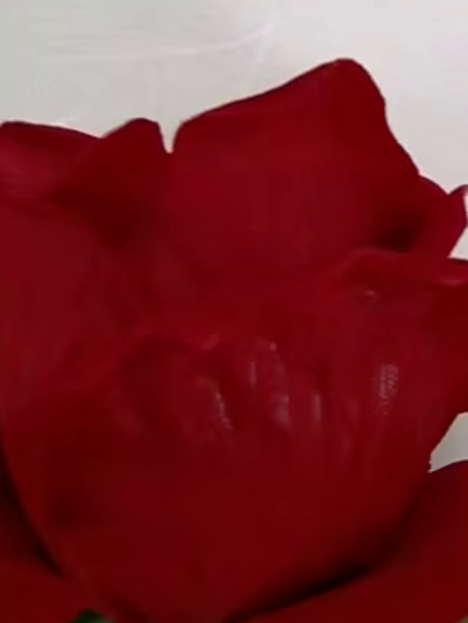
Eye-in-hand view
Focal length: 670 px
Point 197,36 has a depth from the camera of 5.1 in.
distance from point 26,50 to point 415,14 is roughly 2.9 in
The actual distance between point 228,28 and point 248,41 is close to 0.2 in.
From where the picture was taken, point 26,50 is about 5.2 in away.
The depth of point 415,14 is 5.0 in.
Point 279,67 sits 5.0 in from the camera.
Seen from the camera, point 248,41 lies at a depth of 5.0 in.
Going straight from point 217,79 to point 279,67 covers 0.5 in.
